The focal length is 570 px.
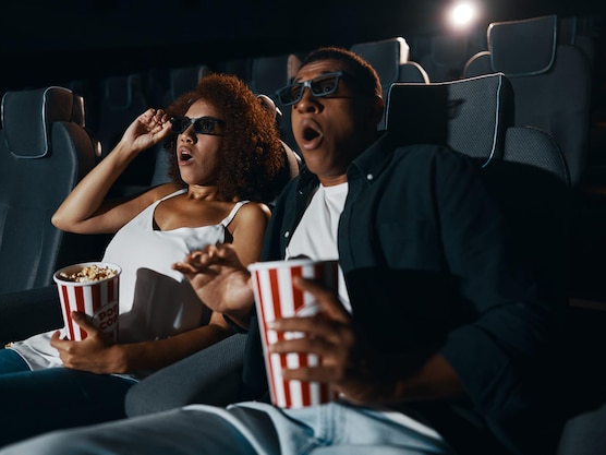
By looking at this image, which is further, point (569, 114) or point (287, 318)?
point (569, 114)

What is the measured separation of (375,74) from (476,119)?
0.23 metres

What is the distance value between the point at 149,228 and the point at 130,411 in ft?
1.86

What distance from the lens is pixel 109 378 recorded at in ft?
3.99

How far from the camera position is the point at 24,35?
710 cm

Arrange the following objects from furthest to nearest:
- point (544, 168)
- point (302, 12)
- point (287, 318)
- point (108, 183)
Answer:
point (302, 12)
point (108, 183)
point (544, 168)
point (287, 318)

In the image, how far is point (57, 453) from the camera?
0.79 m

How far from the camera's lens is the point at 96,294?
111 cm

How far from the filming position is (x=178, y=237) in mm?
1419

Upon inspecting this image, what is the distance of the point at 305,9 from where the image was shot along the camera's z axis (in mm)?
9567

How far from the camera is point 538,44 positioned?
2993 mm

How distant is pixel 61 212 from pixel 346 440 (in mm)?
1170

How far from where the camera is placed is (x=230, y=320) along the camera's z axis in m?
1.24

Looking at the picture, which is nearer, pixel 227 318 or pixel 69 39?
pixel 227 318

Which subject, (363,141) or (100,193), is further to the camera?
(100,193)

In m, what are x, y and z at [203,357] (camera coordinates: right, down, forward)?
(-0.20, 0.26, 1.15)

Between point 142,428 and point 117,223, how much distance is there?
878 millimetres

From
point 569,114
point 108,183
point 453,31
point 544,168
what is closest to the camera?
point 544,168

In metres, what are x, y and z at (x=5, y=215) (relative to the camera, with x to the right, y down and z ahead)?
(-1.10, -0.04, 2.09)

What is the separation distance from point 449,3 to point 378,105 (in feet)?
25.8

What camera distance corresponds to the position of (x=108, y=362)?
116 cm

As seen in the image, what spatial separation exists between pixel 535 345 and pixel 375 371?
0.82ft

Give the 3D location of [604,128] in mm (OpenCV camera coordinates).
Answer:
(2209, -727, 4264)
